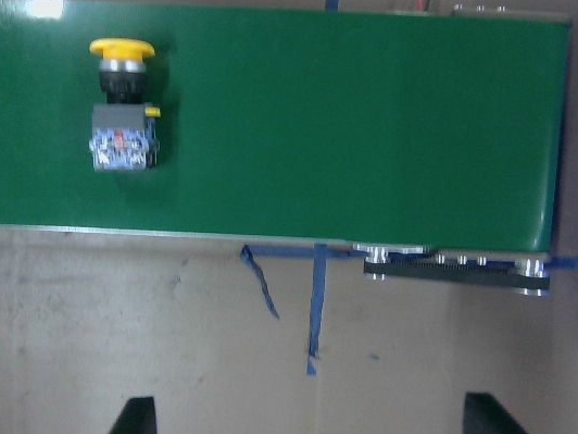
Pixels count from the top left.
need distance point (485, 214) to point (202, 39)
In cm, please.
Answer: 22.2cm
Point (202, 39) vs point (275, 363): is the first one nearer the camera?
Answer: yep
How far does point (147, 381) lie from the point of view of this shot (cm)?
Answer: 41.9cm
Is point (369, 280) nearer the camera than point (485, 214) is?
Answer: nope
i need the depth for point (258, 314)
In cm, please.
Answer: 41.8cm
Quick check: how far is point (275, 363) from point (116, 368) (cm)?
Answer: 13.3cm
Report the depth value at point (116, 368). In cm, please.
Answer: 41.7cm
